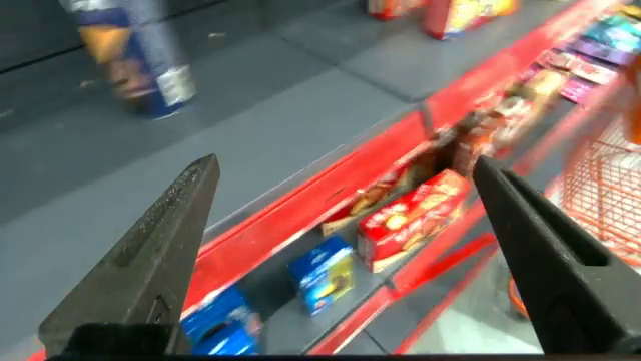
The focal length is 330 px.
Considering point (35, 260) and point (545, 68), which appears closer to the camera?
point (35, 260)

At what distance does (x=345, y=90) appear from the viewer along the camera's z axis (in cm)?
37.0

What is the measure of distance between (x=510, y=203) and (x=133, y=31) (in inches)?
12.88

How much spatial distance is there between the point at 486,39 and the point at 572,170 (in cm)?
53.0

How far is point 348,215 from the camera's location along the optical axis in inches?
27.12

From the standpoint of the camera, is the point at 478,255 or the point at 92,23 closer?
the point at 92,23

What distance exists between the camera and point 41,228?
0.877 ft

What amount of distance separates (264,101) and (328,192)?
0.139 metres

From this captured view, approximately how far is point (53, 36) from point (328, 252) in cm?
45.2

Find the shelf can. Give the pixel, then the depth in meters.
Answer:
(140,50), 0.307 meters

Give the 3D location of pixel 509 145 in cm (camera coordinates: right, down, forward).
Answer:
(48.2, -9.9, 83.9)

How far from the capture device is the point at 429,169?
30.18 inches

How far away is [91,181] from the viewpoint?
0.302 metres

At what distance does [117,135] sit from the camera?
345 mm

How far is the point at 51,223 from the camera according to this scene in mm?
270

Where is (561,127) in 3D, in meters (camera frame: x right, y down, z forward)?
(0.668, -0.157, 0.912)

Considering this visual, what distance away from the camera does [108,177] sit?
0.302m
